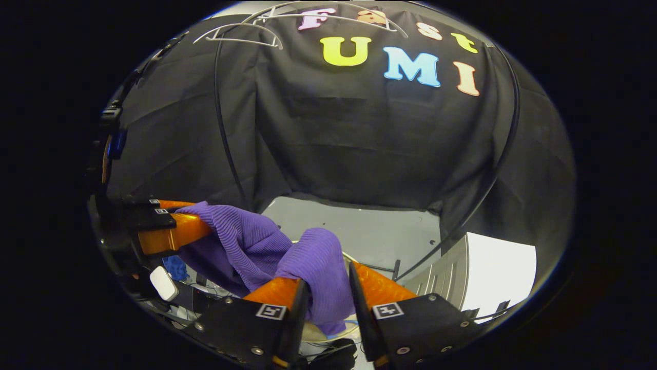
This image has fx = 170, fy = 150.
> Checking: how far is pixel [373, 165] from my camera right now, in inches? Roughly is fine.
roughly 39 in
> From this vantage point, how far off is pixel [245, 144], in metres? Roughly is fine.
roughly 0.92 m
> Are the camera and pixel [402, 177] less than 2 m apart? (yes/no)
yes
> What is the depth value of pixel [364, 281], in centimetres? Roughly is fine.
roughly 10 cm
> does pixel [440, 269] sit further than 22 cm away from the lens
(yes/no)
yes
